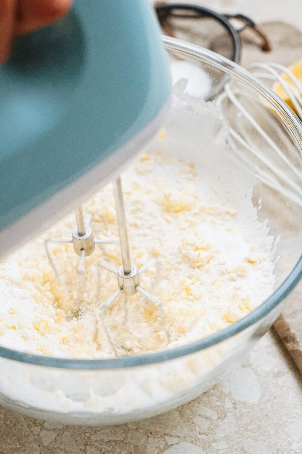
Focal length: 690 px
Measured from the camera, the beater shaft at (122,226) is 469 mm away.
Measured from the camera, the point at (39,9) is 342 mm away.
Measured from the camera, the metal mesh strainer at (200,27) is 801 mm away.
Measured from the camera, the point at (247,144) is 559 mm away.
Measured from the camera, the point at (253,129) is 559 mm away.
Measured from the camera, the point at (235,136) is 570 mm away.
